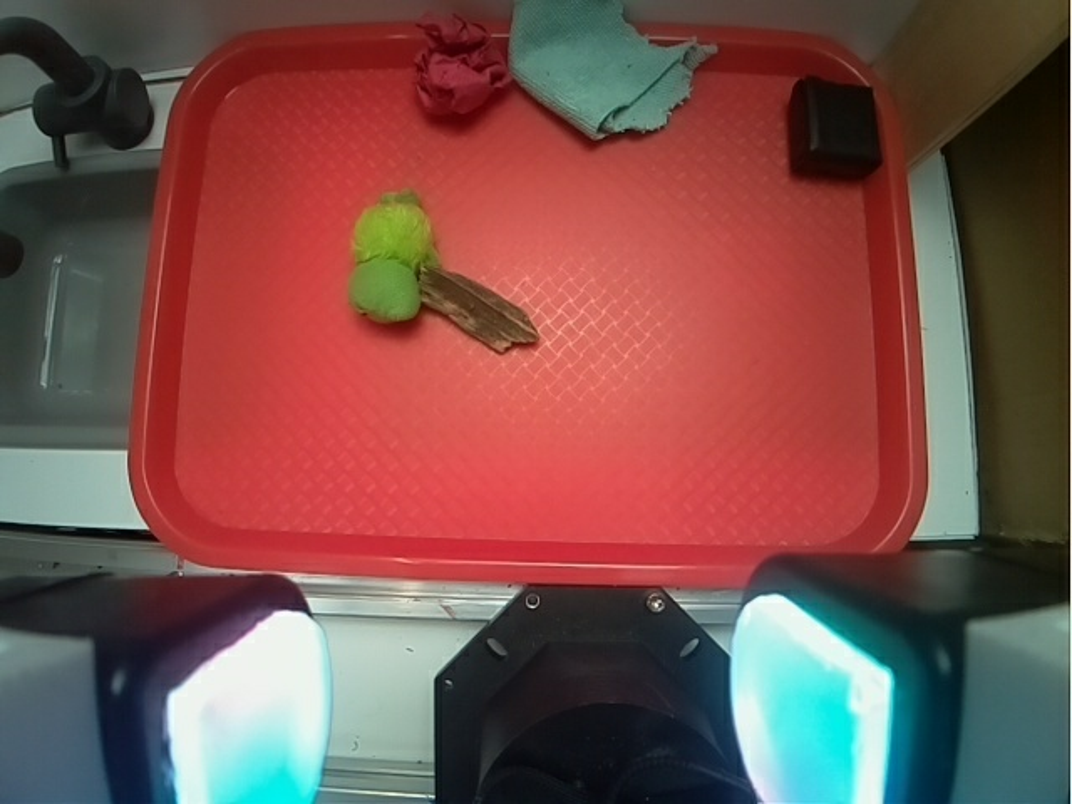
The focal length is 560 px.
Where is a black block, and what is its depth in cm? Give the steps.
Location: (831, 126)
Opposite edges: (834, 82), (834, 176)
Size in pixels = 176 - 82 = 94 px
True size ≈ 5.0 cm
Distance from the camera = focal length · true size / size in pixels = 560 · 5.0 / 94 = 29.8 cm
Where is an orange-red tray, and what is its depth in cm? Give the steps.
Location: (672, 453)
Opposite edges: (145, 293), (917, 312)
Size in pixels = √((917 - 145)² + (312 - 293)²) = 772 px
True size ≈ 40.9 cm
Distance from the camera = focal length · true size / size in pixels = 560 · 40.9 / 772 = 29.7 cm
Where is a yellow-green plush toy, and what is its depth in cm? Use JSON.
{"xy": [387, 257], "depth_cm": 27.1}
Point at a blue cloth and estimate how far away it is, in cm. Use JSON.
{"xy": [603, 66], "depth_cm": 30.0}
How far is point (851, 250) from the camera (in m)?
0.293
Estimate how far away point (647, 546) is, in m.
0.278
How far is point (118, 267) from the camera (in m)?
0.309
